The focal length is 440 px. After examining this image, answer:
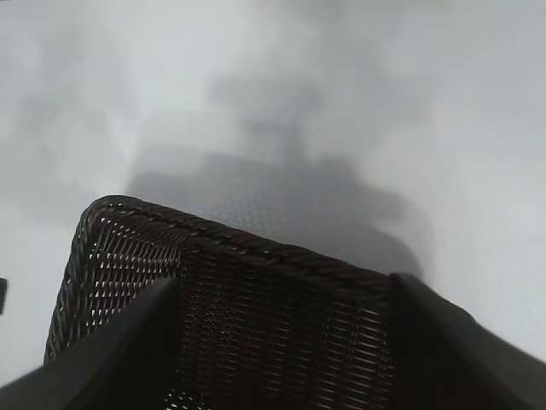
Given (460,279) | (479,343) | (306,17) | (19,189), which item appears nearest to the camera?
(479,343)

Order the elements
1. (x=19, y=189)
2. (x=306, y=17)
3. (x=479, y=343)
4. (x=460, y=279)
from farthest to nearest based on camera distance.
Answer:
1. (x=19, y=189)
2. (x=306, y=17)
3. (x=460, y=279)
4. (x=479, y=343)

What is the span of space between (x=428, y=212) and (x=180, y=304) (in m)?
0.222

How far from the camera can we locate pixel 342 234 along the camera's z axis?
350mm

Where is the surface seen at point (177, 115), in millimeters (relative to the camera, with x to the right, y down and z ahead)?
(-99, -80, 442)

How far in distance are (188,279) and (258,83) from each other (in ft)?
0.627

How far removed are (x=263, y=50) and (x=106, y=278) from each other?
245 mm

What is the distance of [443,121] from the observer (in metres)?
0.337

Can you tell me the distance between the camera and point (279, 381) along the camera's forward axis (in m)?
0.338

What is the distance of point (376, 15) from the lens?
376mm

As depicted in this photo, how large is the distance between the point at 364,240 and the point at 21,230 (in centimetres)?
39.2

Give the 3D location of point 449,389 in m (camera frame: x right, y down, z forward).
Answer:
(0.033, 0.037, 0.084)

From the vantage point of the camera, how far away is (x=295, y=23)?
40.6cm

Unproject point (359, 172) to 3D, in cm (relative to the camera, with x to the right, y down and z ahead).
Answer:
(6.8, -1.9, 35.5)

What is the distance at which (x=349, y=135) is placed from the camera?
0.364m

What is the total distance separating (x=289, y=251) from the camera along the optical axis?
25.2cm

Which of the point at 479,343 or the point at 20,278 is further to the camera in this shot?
the point at 20,278

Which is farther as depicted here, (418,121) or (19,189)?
(19,189)

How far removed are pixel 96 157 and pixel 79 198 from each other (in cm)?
4.8

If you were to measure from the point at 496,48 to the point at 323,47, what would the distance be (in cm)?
13.8

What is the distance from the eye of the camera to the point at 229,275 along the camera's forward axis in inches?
14.52

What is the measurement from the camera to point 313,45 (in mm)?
394

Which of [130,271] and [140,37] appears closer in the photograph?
[130,271]
